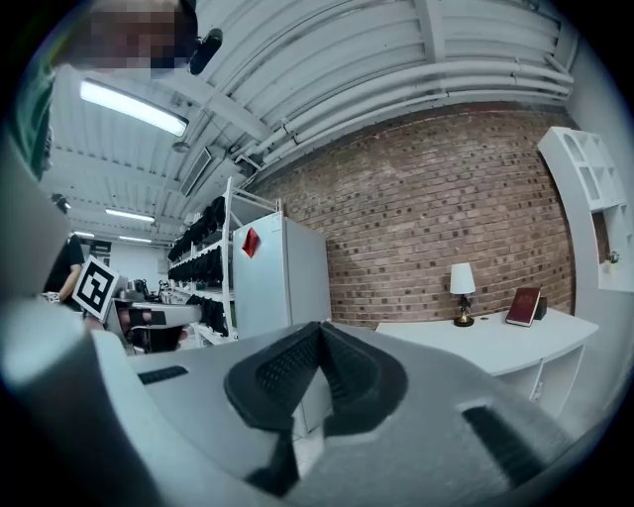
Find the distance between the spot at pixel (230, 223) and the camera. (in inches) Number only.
47.0
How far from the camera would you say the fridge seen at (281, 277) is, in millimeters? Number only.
761
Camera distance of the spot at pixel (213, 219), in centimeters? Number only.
115.6
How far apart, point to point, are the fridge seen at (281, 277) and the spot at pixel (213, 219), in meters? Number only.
0.928
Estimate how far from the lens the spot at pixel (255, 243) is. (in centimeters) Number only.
87.4
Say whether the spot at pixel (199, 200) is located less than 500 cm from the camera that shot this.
Yes
